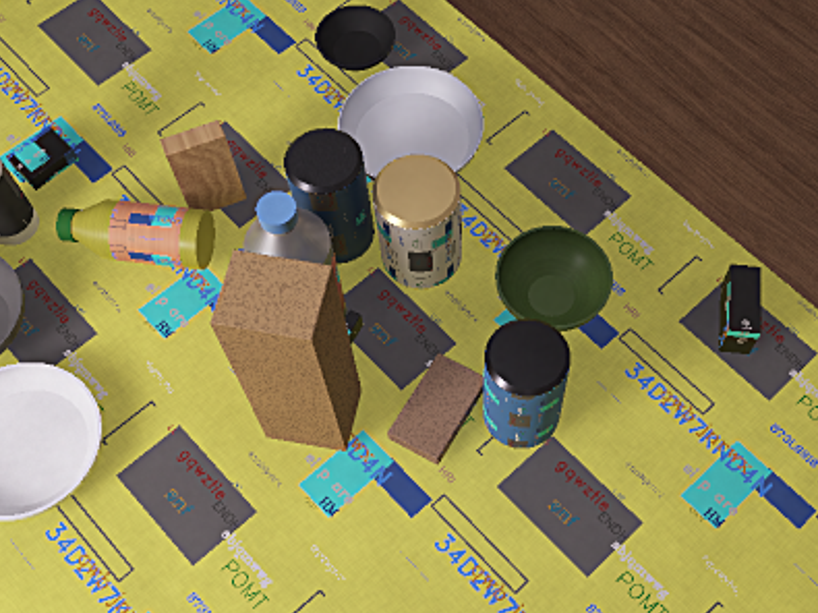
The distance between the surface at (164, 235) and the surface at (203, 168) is 0.069 meters.
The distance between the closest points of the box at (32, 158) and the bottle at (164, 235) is 0.060 meters.
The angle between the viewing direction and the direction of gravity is 28 deg.
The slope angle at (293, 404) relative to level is 90 deg.
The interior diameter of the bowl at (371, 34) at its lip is 0.075 meters.
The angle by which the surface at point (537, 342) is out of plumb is 90 deg.
